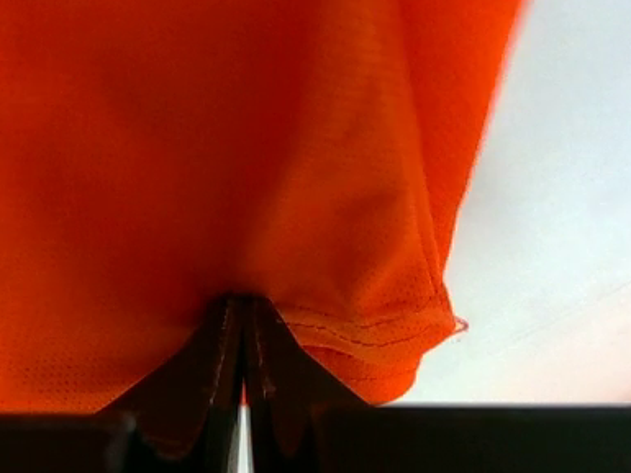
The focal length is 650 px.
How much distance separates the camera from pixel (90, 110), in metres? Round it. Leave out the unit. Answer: 0.10
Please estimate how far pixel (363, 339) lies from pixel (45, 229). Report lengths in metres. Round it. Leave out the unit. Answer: 0.08
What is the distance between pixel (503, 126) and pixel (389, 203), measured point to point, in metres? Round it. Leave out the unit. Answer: 0.03
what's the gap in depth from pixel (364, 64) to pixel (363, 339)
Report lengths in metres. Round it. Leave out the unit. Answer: 0.05
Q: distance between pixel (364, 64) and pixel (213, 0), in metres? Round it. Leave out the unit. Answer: 0.03
